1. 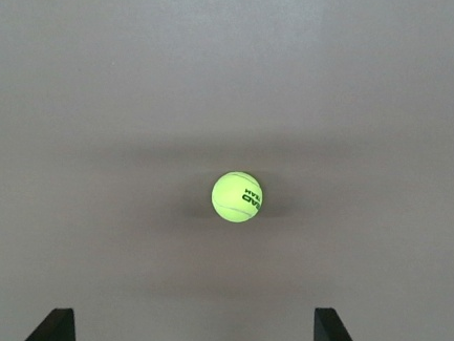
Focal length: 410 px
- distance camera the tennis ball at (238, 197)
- 476 mm
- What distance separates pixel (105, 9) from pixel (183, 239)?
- 308 mm
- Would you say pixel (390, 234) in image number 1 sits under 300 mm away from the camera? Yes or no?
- no
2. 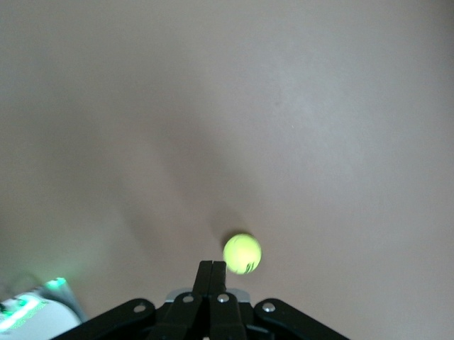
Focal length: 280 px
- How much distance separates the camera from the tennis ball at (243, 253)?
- 432 mm
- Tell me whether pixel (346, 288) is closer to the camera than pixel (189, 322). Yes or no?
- no
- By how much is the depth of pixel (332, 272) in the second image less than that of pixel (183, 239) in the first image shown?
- 81 mm
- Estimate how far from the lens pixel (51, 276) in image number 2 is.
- 549 mm
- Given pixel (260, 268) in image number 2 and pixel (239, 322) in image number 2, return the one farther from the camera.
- pixel (260, 268) in image number 2
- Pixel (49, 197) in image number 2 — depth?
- 506 mm
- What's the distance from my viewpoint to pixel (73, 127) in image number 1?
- 515 mm
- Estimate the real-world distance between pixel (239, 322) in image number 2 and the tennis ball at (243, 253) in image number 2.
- 342 mm
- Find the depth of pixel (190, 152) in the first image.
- 520 mm
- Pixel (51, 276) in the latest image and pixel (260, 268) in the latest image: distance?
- 419 mm
